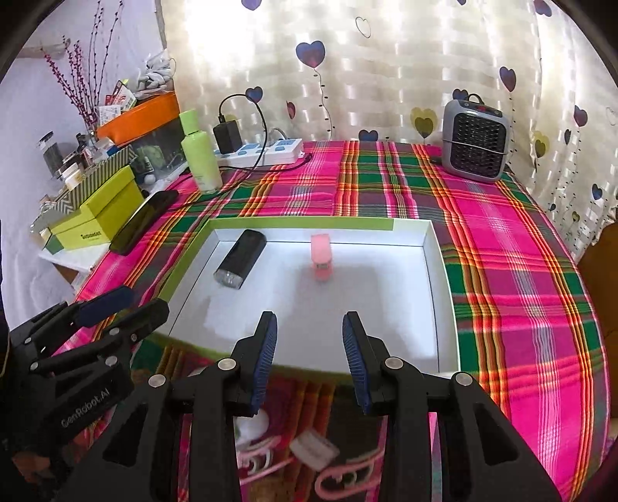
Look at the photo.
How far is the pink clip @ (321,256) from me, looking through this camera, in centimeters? The depth is 20.7 cm.
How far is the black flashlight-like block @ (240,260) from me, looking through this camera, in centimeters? The depth is 22.7 cm.
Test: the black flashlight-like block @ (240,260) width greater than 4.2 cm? no
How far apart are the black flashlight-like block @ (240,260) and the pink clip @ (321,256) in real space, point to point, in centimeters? Estimated: 8.1 cm.
